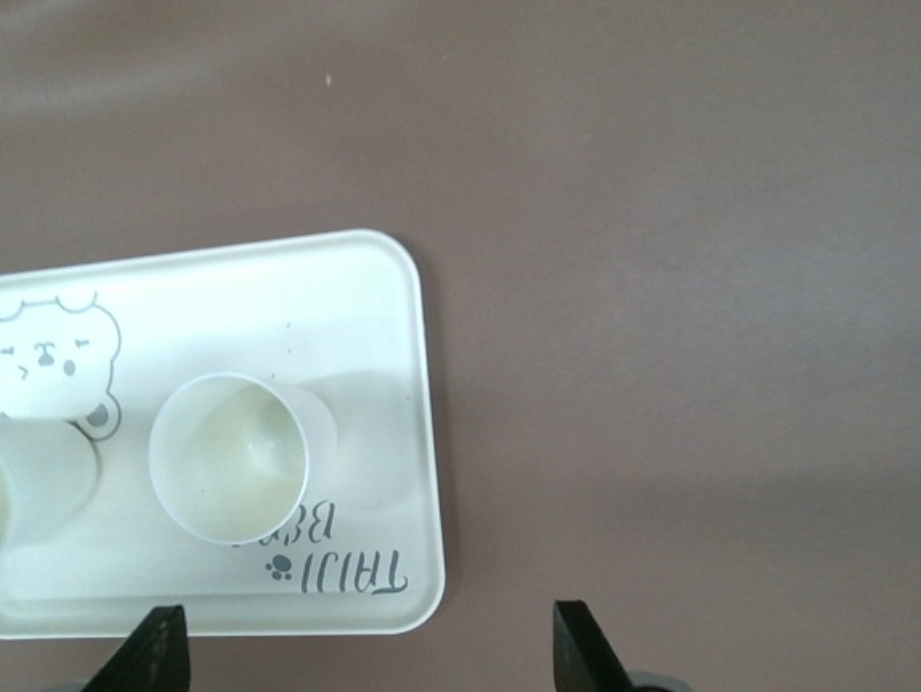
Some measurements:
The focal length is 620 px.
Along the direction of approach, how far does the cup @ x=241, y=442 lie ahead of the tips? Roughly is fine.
Around 197 mm
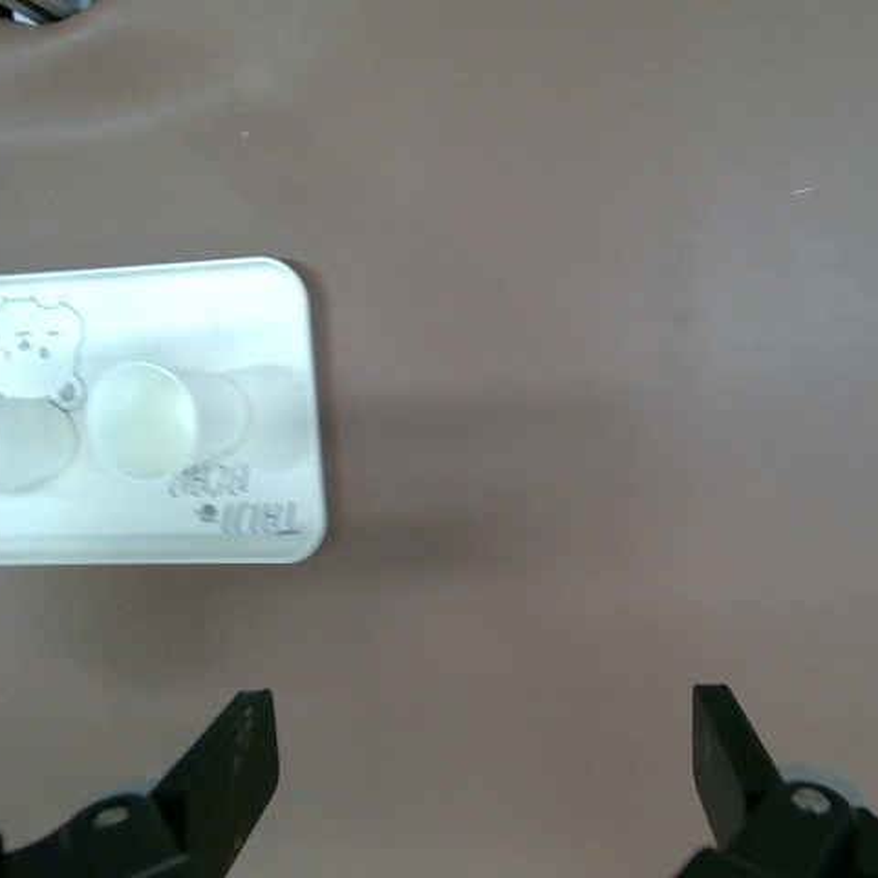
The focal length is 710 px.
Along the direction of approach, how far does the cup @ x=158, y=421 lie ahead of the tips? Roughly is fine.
Around 316 mm
